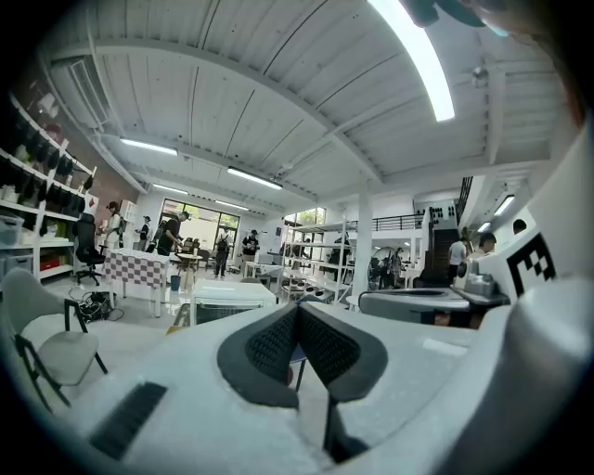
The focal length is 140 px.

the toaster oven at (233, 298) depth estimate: 0.6 m.
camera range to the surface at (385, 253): 2.1 m.
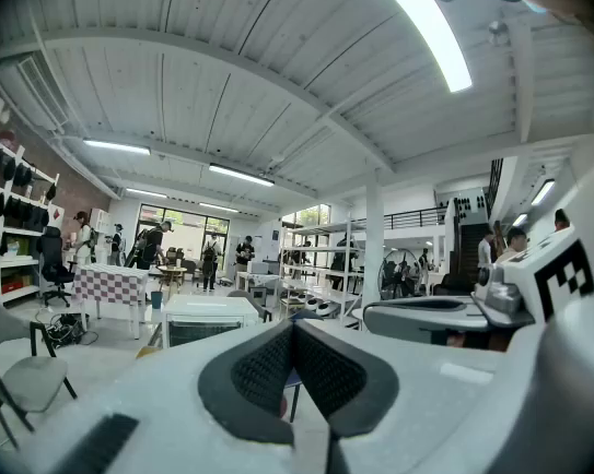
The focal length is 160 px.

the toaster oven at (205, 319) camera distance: 0.6 m.
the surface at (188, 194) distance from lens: 4.2 m.
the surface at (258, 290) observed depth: 3.5 m.
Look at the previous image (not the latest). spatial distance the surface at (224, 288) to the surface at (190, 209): 5.3 m.
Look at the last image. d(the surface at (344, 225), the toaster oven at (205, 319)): 2.6 m.
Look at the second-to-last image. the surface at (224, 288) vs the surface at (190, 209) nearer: The surface at (224, 288).
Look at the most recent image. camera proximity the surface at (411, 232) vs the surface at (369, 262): The surface at (369, 262).
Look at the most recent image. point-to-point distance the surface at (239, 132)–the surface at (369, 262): 2.9 m.
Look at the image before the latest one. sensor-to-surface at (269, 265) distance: 3.5 m.
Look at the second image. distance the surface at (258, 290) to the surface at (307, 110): 3.3 m.
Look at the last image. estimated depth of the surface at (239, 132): 2.1 m.
